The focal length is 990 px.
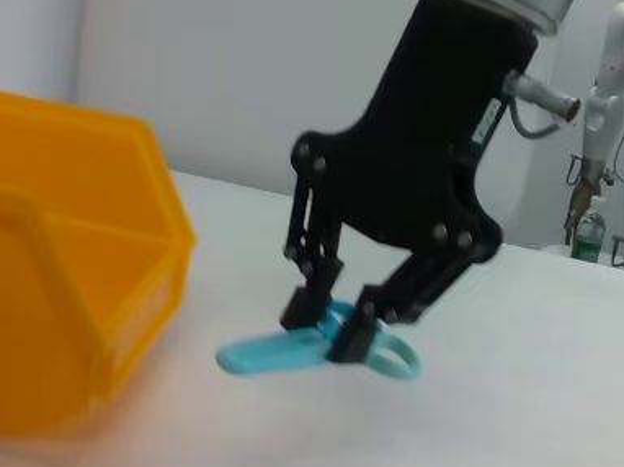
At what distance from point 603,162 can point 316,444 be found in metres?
1.922

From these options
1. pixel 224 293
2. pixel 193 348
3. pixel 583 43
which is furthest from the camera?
pixel 583 43

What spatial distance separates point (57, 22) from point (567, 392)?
0.488m

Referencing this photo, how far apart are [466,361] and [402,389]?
0.061 metres

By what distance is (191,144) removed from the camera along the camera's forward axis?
0.849 metres

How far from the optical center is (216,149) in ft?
2.776

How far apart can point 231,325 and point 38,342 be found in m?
0.178

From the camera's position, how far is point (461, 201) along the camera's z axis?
36.0cm

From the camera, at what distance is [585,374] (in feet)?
1.954

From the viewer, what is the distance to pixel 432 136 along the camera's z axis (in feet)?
1.165

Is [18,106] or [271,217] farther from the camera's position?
[271,217]

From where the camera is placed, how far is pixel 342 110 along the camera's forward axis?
2.668 feet

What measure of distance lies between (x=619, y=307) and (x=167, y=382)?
1.146ft

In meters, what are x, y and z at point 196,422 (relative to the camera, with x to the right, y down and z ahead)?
(-0.054, 0.089, 0.479)

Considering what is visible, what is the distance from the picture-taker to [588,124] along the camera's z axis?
7.514 feet

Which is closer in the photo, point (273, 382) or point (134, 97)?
point (273, 382)

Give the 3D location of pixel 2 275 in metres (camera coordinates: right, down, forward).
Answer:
(-0.124, 0.017, 0.405)

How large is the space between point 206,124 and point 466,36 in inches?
20.34

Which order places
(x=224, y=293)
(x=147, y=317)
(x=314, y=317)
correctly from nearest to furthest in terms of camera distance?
(x=314, y=317) → (x=147, y=317) → (x=224, y=293)

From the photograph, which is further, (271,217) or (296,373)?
(271,217)

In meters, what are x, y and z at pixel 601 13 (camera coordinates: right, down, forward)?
(0.712, -0.541, 2.420)

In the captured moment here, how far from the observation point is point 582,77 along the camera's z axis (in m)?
2.484

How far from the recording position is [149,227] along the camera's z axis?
522 millimetres
